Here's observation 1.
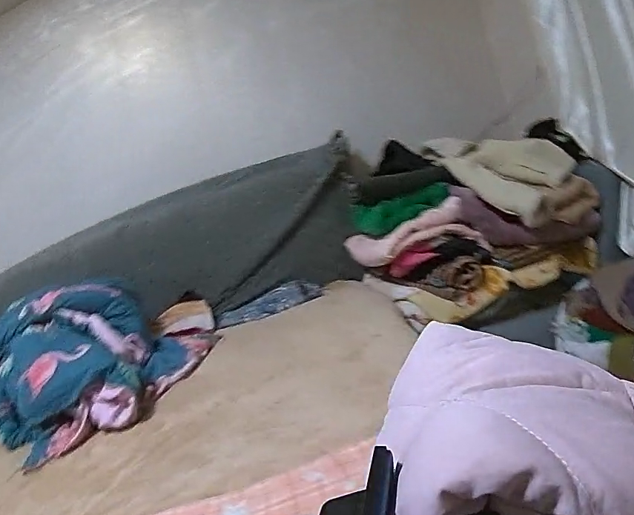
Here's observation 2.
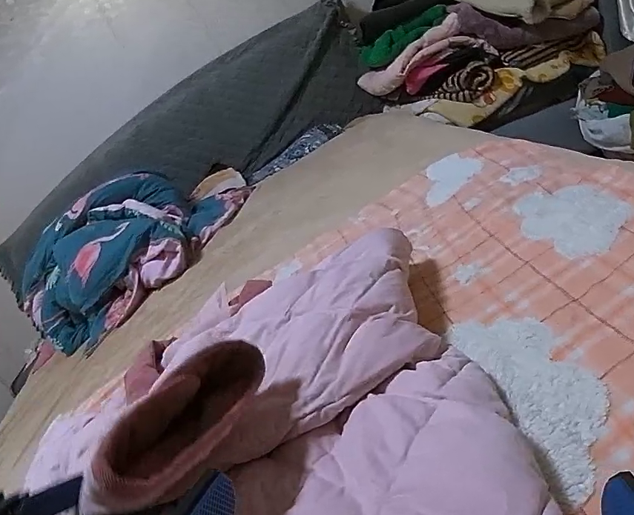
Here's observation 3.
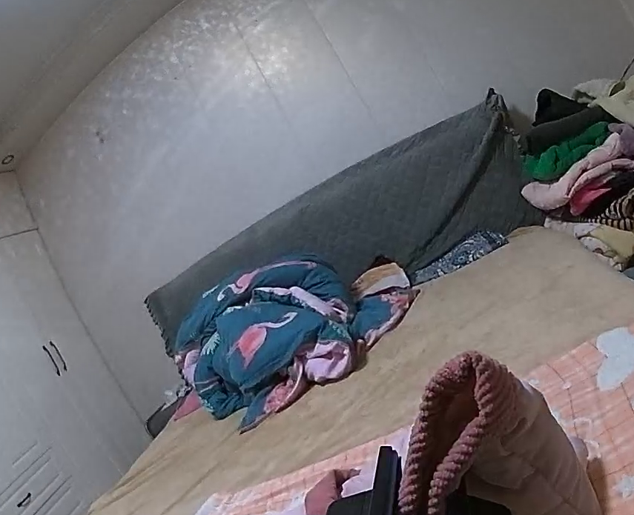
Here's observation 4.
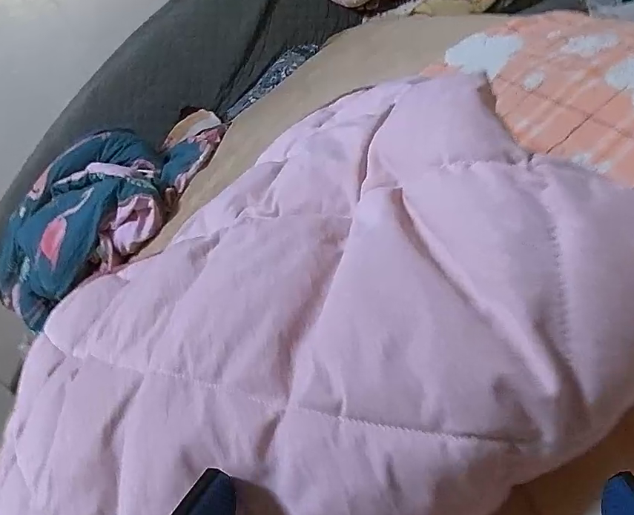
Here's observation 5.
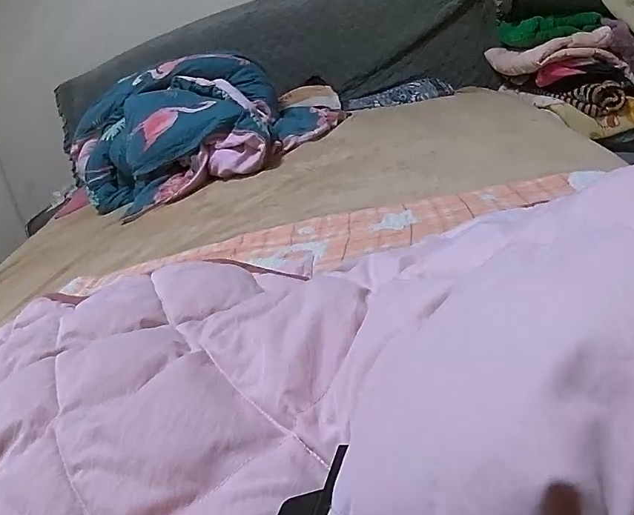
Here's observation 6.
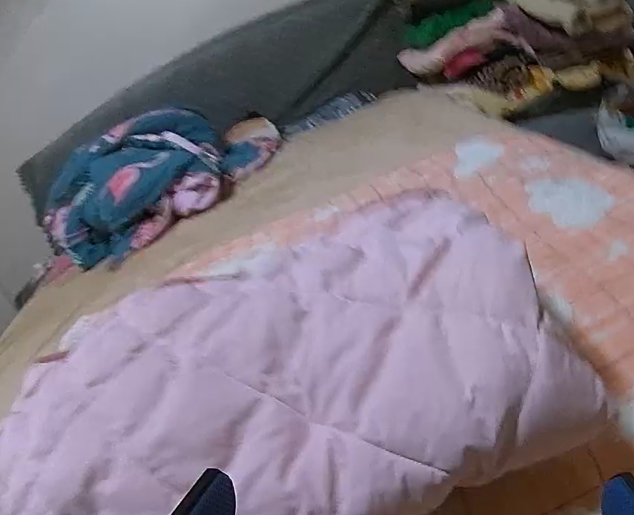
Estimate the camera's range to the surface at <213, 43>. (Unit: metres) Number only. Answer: 2.11
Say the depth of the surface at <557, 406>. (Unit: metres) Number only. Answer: 0.16
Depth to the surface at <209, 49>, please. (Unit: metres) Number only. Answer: 2.09
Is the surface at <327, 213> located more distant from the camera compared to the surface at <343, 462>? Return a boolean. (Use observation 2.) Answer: true
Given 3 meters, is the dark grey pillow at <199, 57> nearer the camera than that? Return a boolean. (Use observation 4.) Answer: true
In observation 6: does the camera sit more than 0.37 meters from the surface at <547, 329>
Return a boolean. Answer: false
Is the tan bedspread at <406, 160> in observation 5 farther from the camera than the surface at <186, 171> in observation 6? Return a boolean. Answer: false
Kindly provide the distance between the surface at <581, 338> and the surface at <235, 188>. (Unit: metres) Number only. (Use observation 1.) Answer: 1.56
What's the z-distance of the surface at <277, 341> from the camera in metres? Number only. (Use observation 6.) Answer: 0.27
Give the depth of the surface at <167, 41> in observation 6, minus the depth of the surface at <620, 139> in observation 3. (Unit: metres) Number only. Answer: 0.84
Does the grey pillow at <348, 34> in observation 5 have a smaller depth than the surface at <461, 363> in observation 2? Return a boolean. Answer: false
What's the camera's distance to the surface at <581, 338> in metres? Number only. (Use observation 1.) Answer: 1.17
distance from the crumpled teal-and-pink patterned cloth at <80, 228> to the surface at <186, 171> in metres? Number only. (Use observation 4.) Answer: 0.33
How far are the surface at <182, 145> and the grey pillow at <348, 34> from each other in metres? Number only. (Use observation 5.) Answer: 1.04
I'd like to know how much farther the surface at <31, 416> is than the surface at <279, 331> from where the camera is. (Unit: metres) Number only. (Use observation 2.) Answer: 0.76
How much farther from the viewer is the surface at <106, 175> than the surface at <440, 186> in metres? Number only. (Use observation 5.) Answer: 0.76
